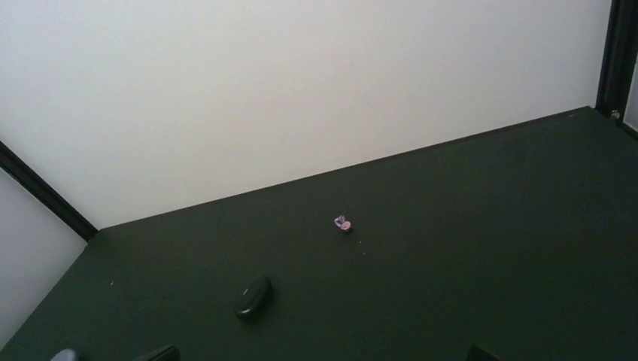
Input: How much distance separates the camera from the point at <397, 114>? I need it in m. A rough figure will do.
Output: ~0.60 m.
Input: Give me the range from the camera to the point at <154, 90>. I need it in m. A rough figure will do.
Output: ~0.61 m.
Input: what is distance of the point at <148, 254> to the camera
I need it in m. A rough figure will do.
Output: ~0.67 m.
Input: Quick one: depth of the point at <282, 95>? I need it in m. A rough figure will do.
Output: ~0.60 m.
